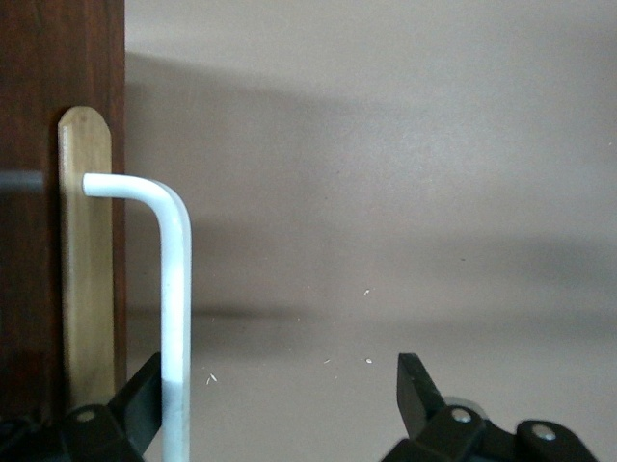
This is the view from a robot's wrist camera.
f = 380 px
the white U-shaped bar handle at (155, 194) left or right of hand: Left.
